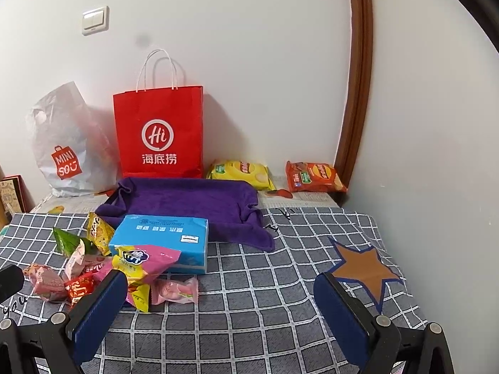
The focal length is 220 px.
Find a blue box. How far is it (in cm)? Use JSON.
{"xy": [185, 234], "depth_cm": 34.7}
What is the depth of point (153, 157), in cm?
55.2
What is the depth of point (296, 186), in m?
0.614
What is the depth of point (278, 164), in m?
0.699
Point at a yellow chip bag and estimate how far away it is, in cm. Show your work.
Pixel: (255, 173)
Edges: (212, 166), (270, 179)
Size in pixels = sqrt((270 - 212)^2 + (179 - 166)^2) = 59 px
Physical size: about 16.8 cm
Depth = focal length * physical size / size in pixels = 220 * 16.8 / 59 = 62.6 cm
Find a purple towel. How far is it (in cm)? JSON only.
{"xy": [229, 203], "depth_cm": 52.6}
